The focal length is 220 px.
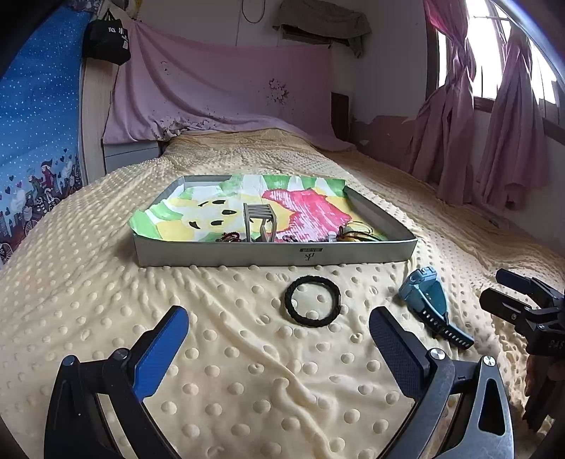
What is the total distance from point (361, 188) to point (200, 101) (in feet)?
4.172

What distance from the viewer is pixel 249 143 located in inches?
41.97

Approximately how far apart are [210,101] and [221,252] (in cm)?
146.7

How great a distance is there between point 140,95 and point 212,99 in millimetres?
522

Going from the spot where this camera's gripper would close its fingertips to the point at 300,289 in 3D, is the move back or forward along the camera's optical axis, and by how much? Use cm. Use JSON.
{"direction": "forward", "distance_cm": 6.5}

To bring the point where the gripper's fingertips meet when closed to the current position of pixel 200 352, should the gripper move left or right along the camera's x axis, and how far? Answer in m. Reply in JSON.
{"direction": "left", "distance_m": 0.056}

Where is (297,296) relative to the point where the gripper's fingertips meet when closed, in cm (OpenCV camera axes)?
(1.6, 1.0, 5.8)

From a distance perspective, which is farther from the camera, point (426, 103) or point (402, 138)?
point (402, 138)

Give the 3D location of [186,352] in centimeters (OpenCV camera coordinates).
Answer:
(-6.6, 7.6, 13.3)

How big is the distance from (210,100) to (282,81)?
0.585 metres

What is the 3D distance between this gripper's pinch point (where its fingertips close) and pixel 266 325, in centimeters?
4.2

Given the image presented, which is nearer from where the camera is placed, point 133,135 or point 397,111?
point 133,135

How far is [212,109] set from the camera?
1186mm

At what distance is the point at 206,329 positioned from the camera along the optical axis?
0.497 feet

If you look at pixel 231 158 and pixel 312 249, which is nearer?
pixel 312 249

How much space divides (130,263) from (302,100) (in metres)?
1.731

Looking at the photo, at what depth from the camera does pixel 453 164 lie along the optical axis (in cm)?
67.4

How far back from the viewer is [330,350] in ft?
0.483

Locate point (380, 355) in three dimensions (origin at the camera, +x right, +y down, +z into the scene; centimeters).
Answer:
(7.6, 8.3, 13.6)

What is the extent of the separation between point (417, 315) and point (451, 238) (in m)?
0.470

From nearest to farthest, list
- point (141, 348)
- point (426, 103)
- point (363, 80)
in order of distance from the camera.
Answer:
1. point (141, 348)
2. point (426, 103)
3. point (363, 80)

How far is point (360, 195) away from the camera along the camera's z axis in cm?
39.5

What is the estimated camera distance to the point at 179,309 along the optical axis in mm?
99

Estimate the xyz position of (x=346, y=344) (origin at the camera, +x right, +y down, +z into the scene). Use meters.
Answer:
(0.052, 0.076, 0.152)

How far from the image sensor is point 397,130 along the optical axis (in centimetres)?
111.1

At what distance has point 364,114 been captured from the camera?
4.647 feet

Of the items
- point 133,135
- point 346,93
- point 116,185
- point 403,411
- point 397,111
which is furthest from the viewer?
point 346,93
